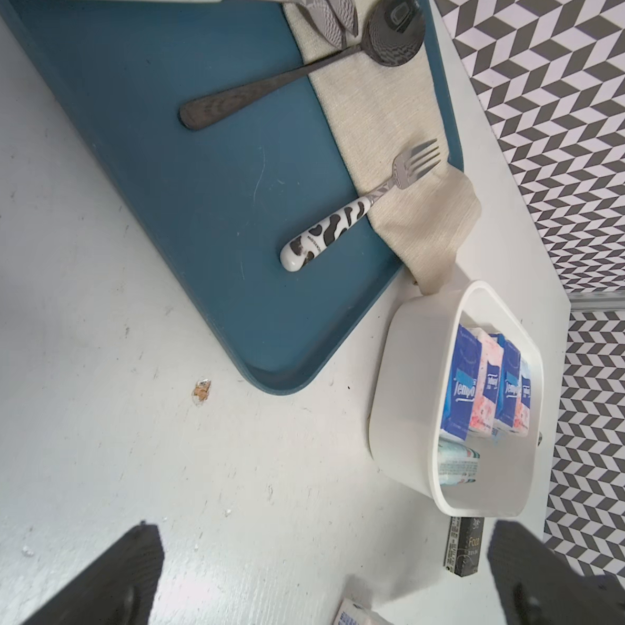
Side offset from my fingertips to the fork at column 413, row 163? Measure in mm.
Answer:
92 millimetres right
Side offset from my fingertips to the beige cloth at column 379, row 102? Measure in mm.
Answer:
57 millimetres right
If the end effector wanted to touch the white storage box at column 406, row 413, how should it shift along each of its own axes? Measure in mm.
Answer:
74 millimetres right, 76 millimetres down, 135 millimetres forward
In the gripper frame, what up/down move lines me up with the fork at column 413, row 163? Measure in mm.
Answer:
69 millimetres up
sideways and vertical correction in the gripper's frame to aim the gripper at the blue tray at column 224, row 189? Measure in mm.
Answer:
42 millimetres left, 64 millimetres up
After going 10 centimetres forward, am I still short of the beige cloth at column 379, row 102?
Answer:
yes
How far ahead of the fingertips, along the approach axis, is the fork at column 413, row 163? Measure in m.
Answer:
0.253 metres
